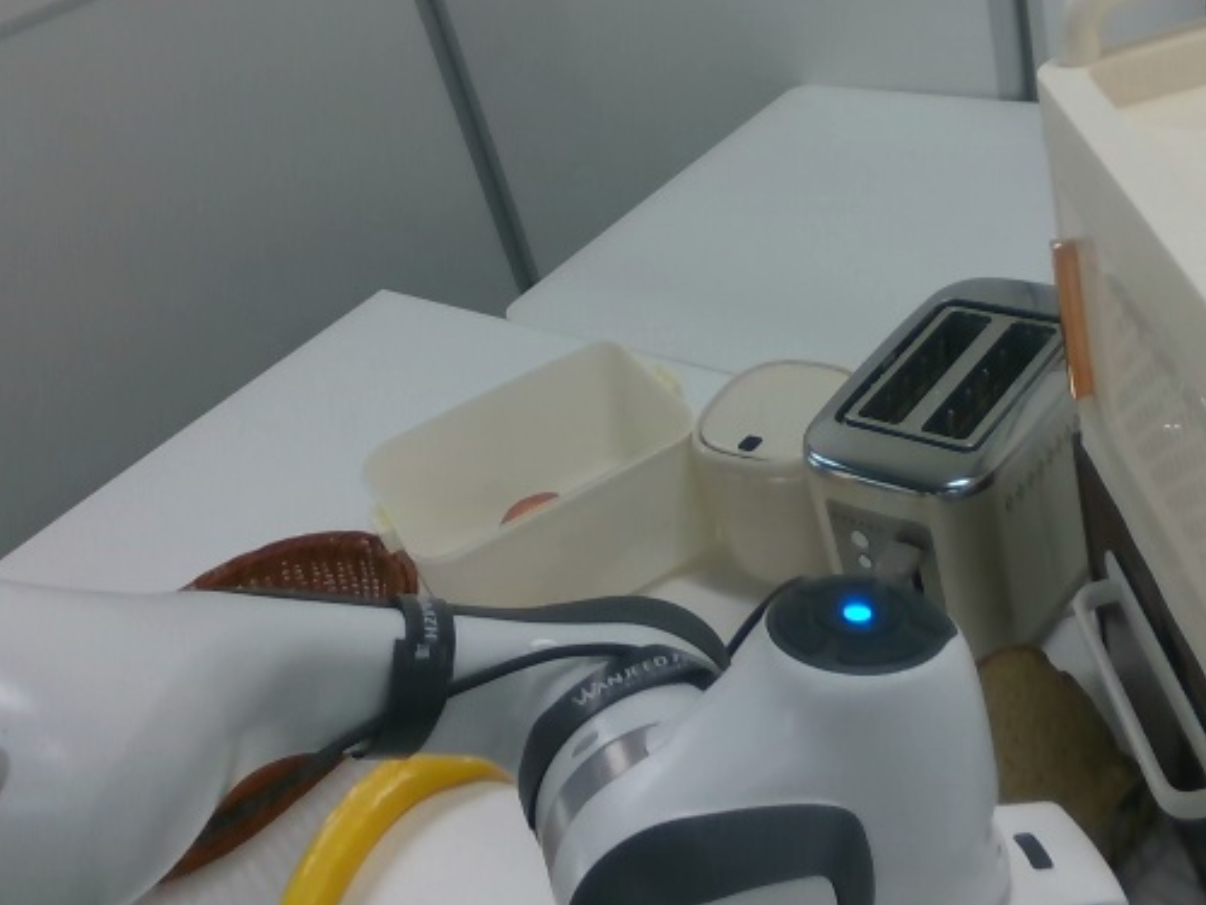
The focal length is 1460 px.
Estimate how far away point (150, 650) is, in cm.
46.3
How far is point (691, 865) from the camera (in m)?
0.508
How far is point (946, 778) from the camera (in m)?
0.537
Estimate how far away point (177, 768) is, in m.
0.453
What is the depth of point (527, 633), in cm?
61.0
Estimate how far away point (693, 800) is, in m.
0.518
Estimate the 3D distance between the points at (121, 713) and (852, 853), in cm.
25.3
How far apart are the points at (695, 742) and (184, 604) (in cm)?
18.6
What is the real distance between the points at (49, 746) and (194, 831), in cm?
7.0
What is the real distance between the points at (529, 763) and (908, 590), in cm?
16.9
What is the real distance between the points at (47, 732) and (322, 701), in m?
0.143
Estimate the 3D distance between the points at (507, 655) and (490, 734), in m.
0.036
